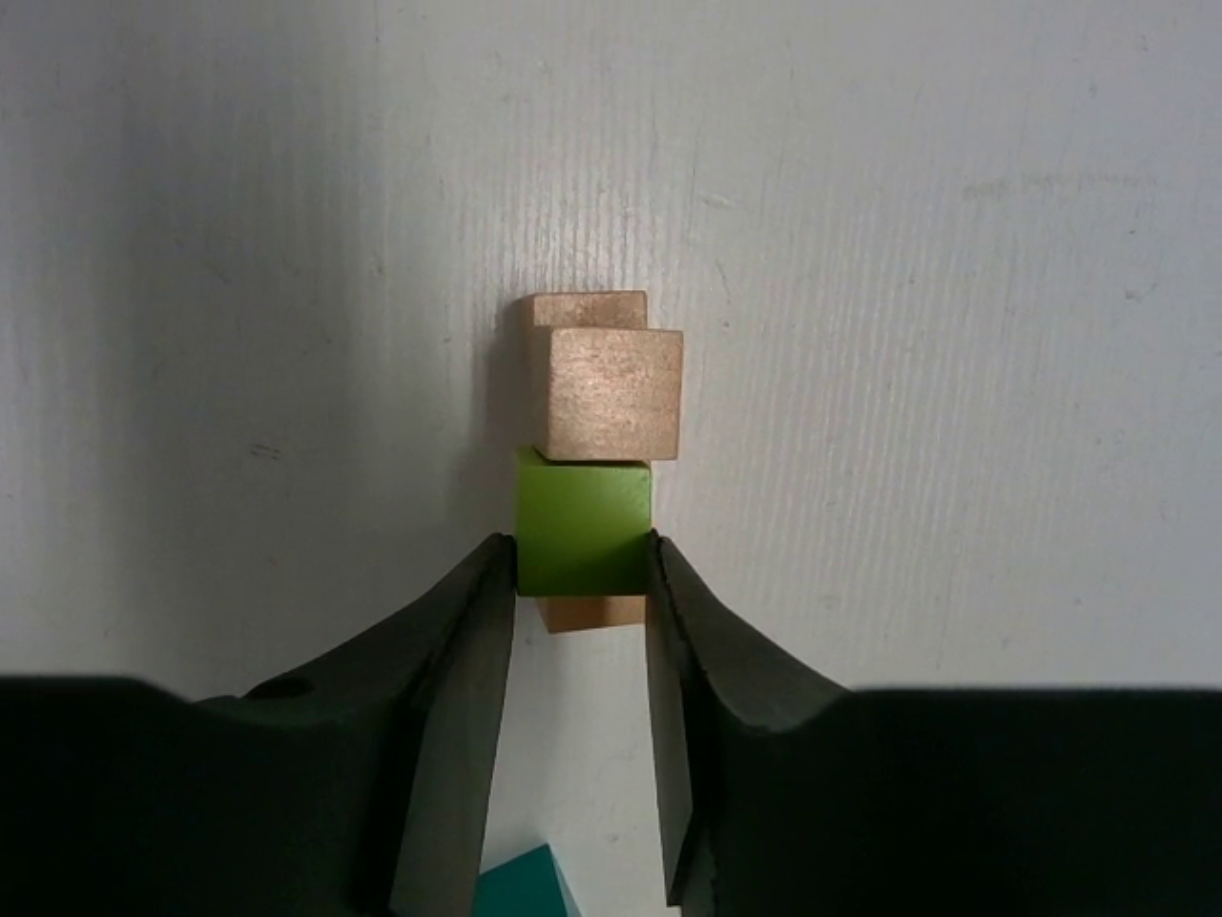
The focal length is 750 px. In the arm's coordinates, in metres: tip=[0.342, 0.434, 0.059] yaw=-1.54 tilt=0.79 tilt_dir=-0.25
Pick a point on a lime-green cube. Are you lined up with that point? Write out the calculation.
Lime-green cube: pixel (583, 511)
Spot straight below the gripper: (579, 553)
Offset right in the image ~ -0.002 m
Offset up in the image ~ 0.011 m
Image right, in the arm's axes = (cos(yaw), sin(yaw)) = (cos(-1.54), sin(-1.54)) = (0.031, -1.000)
Image up, in the arm's axes = (-sin(yaw), cos(yaw)) = (1.000, 0.031)
Move = offset right * image right + offset up * image up = -0.002 * (0.031, -1.000) + 0.011 * (1.000, 0.031) = (0.011, 0.002) m
Goal = tip + move = (0.342, 0.434) + (0.011, 0.002) = (0.353, 0.436) m
Length of the move = sqrt(0.011**2 + 0.002**2) = 0.011 m
Lined up (within 0.02 m)? 0.011 < 0.02, so yes
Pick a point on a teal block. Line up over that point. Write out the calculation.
Teal block: pixel (527, 887)
Spot straight below the gripper: (579, 553)
Offset right in the image ~ -0.007 m
Offset up in the image ~ -0.096 m
Image right, in the arm's axes = (cos(yaw), sin(yaw)) = (cos(-1.54), sin(-1.54)) = (0.031, -1.000)
Image up, in the arm's axes = (-sin(yaw), cos(yaw)) = (1.000, 0.031)
Move = offset right * image right + offset up * image up = -0.007 * (0.031, -1.000) + (-0.096) * (1.000, 0.031) = (-0.096, 0.004) m
Goal = tip + move = (0.342, 0.434) + (-0.096, 0.004) = (0.246, 0.438) m
Length of the move = sqrt((-0.096)**2 + 0.004**2) = 0.096 m
Lined up before moving (within 0.02 m)? 0.096 >= 0.02, so no
